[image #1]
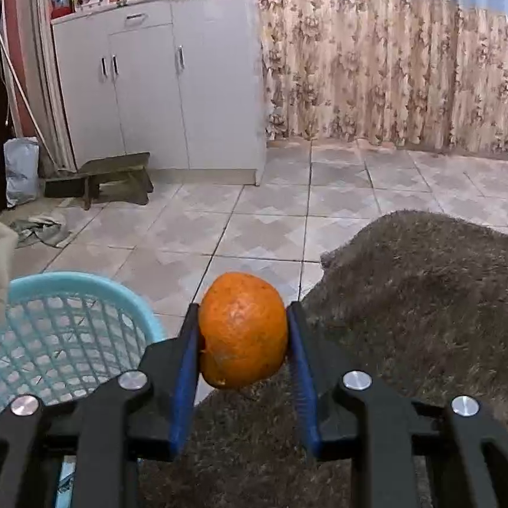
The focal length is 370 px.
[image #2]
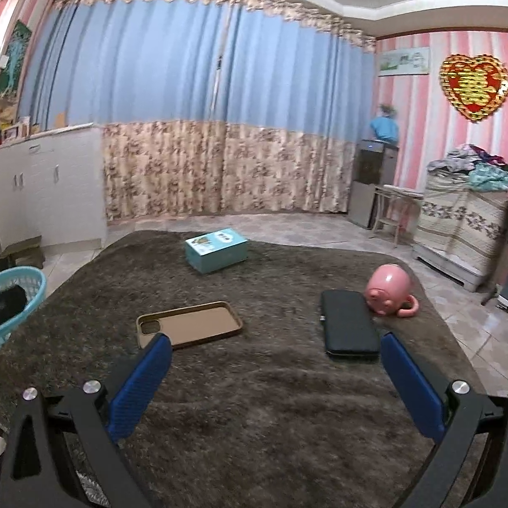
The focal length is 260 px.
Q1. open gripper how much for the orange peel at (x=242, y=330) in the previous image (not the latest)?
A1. Roughly 2.6 centimetres.

